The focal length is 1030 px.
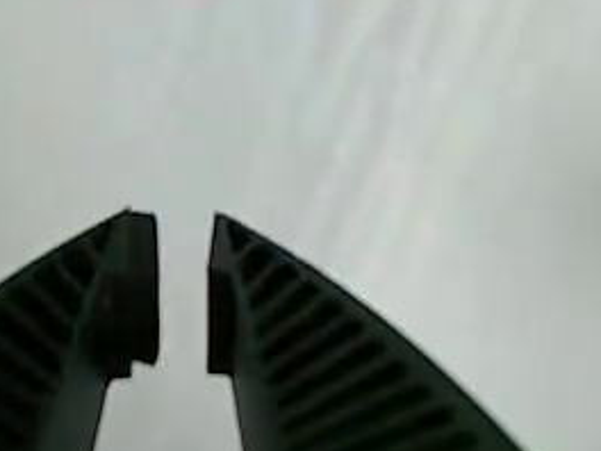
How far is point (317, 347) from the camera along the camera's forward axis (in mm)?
109

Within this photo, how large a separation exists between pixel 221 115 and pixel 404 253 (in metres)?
0.05

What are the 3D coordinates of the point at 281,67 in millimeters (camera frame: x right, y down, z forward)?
(-4, -33, 214)

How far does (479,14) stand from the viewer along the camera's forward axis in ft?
0.69

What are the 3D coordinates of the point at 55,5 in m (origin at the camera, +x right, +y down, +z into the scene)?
(-0.051, -0.046, 0.208)

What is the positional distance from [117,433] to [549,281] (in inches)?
4.07

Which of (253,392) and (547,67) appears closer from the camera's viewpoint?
(253,392)

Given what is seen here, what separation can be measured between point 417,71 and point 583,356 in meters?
0.07

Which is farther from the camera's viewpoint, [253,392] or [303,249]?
[303,249]

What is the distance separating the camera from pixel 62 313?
11.3 cm

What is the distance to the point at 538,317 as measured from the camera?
0.771 ft

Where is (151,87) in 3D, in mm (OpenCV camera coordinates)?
(-31, -29, 214)

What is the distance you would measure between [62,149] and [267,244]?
0.10 m

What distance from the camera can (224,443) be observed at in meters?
0.24

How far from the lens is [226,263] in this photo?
0.13 meters

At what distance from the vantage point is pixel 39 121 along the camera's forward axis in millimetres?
216

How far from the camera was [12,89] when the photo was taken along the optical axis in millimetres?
214

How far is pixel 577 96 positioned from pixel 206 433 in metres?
0.11

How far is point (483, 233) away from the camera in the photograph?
228 millimetres

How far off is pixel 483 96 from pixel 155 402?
101 millimetres
